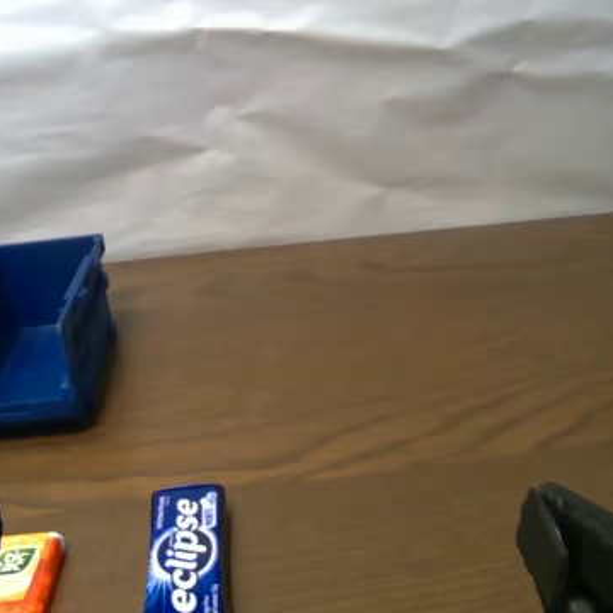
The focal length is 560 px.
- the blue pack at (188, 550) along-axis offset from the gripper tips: 10.4 centimeters
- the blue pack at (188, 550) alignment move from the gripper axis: left 3.9 centimeters and down 15.0 centimeters
